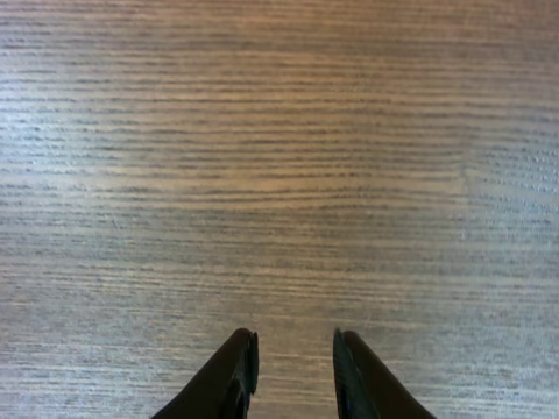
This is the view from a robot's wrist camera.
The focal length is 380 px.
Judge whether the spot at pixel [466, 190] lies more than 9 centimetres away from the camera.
Yes.

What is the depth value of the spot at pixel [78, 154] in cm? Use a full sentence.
The camera sees the spot at pixel [78, 154] at a depth of 12.9 centimetres.

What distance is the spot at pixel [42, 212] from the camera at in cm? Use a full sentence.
The distance between the lens and the spot at pixel [42, 212] is 13.1 centimetres.

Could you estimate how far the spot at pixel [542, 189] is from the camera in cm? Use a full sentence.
The estimated depth of the spot at pixel [542, 189] from the camera is 12.6 centimetres.

